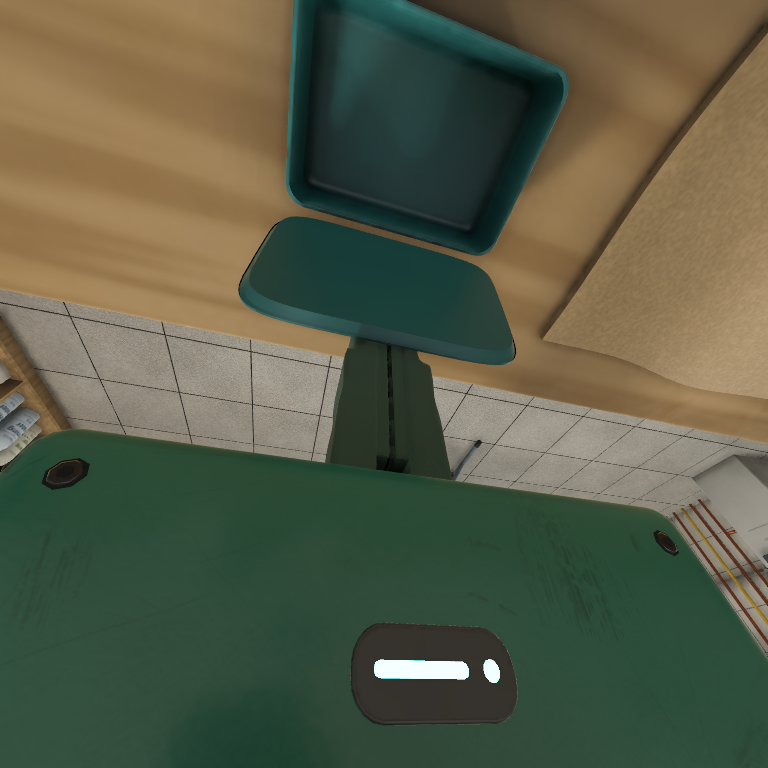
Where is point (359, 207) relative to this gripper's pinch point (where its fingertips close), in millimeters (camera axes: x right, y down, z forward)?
(-11, -54, 13)

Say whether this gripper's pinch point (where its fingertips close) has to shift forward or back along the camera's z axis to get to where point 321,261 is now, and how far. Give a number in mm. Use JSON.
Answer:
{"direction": "back", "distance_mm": 28}

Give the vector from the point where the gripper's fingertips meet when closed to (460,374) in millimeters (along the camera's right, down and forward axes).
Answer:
(64, 27, 107)

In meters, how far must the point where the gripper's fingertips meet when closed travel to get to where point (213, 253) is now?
0.12

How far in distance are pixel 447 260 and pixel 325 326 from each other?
7.7 cm

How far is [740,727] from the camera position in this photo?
0.04 meters

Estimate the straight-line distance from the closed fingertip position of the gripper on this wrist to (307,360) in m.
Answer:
1.23

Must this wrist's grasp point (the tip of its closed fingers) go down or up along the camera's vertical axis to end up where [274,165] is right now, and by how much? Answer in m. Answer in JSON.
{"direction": "up", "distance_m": 0.075}

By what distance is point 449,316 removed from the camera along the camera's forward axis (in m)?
0.11

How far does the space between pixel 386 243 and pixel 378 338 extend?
0.06 m

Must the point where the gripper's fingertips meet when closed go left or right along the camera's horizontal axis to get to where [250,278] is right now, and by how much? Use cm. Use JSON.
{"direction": "left", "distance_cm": 4.1}

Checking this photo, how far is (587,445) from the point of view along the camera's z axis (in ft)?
5.75

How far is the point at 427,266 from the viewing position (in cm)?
13.3

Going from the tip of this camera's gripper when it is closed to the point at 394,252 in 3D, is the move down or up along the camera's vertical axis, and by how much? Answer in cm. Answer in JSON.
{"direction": "up", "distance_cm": 2.2}

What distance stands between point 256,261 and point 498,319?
92 mm

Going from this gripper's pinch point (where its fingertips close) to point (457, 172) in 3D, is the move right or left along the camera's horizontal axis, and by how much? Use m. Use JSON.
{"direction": "right", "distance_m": 0.039}

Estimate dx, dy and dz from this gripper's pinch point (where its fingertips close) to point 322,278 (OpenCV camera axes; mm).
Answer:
(-20, -2, -35)

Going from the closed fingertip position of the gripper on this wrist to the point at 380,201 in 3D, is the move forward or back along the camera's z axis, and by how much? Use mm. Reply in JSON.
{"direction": "forward", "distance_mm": 21}

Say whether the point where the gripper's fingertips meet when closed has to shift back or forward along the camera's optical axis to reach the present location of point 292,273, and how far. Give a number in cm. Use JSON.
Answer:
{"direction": "back", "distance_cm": 3.7}

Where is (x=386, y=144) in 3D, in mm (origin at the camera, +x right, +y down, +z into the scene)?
(1, -116, 147)
